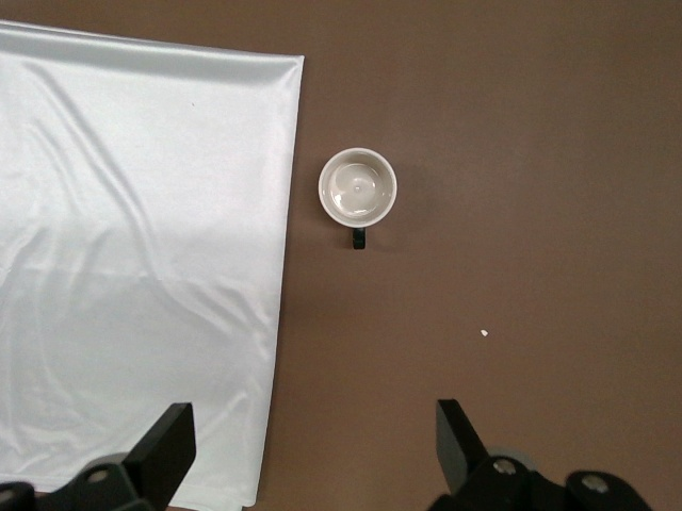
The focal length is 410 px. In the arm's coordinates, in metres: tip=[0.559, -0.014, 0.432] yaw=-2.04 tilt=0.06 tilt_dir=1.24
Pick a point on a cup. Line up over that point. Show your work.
Cup: pixel (358, 185)
Where the gripper would land: (350, 260)
Error right in the picture ~ 0.012 m
Error up in the picture ~ 0.107 m
Picture right, in the arm's axes = (cos(yaw), sin(yaw)) = (cos(-2.04), sin(-2.04)) = (-0.452, -0.892)
Picture up, in the arm's axes = (-sin(yaw), cos(yaw)) = (0.892, -0.452)
Move = error right * picture right + error up * picture up = 0.012 * (-0.452, -0.892) + 0.107 * (0.892, -0.452) = (0.090, -0.059) m
Target = tip + move = (0.559, -0.014) + (0.090, -0.059) = (0.649, -0.073) m
Length of the move = sqrt(0.090**2 + (-0.059)**2) = 0.108 m
Lined up to begin with (within 0.02 m)? 0.108 >= 0.02, so no
